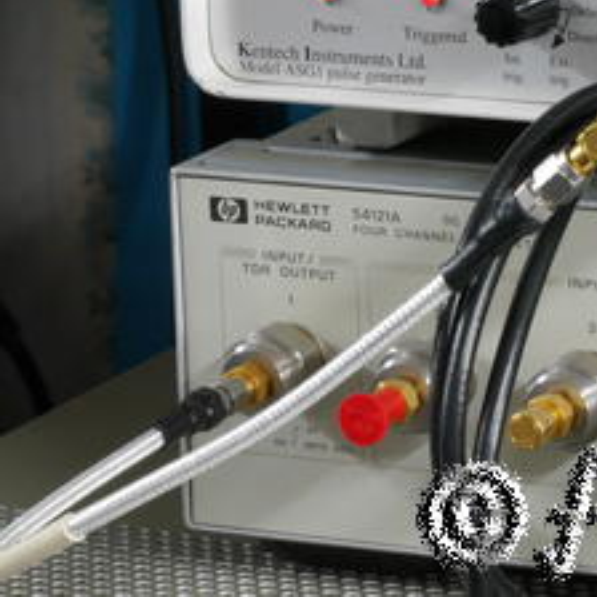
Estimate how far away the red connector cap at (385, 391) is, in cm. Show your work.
Edge pixels: (430, 351), (343, 438)
Actual size: about 2.8 cm
Apparent size = sqrt((430 - 343)^2 + (438 - 351)^2) = 123 px
Focal length: about 5160 px
Depth = focal length * actual size / apparent size = 5160 * 2.8 / 123 = 117.5 cm
